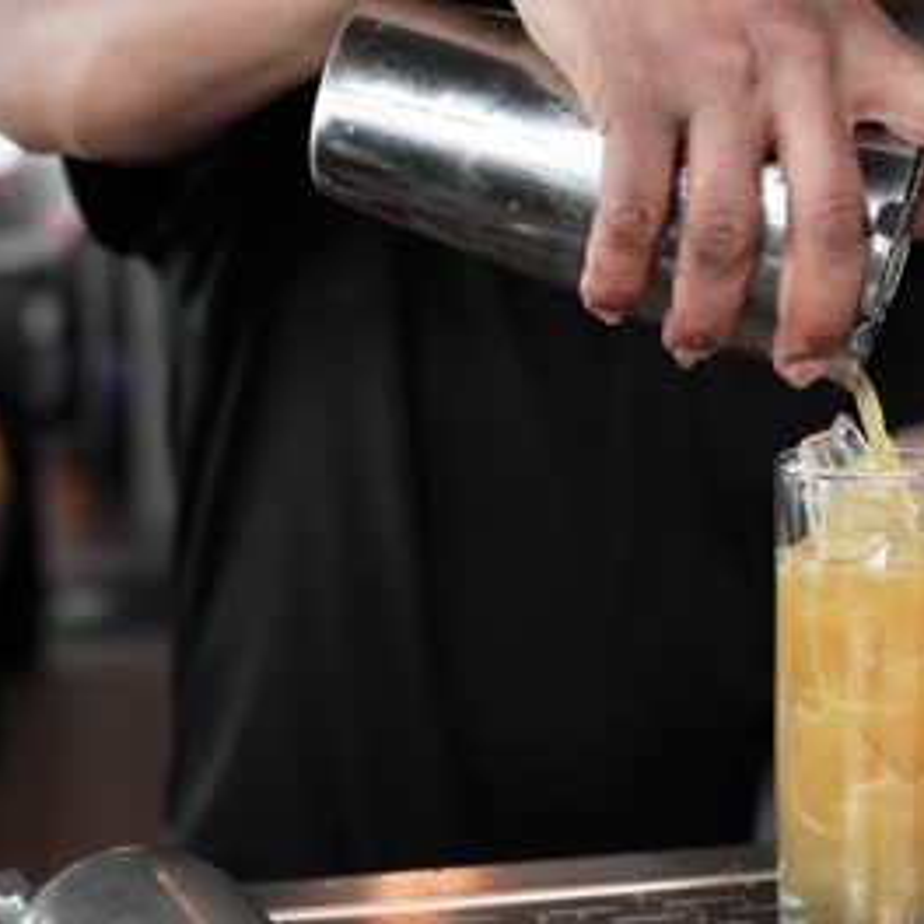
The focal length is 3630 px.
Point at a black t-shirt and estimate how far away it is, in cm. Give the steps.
Location: (463, 530)
Opposite edges: (71, 173), (771, 719)
Apparent size = √((771 - 71)² + (719 - 173)²) = 888 px
Physical size ≈ 34.0 cm
Depth = focal length · physical size / apparent size = 3630 · 34.0 / 888 = 139.0 cm
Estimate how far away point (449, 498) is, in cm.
138.8
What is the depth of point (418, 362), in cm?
137.9
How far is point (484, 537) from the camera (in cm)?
138.9
